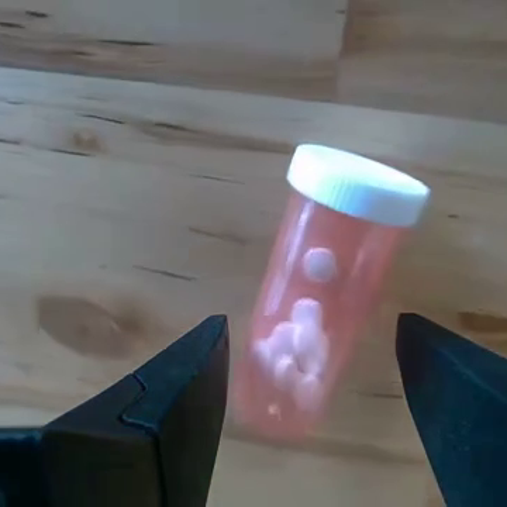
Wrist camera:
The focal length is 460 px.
In this image, how far are the gripper's fingertips from the pink bottle at 357,202? In mm, please.
33

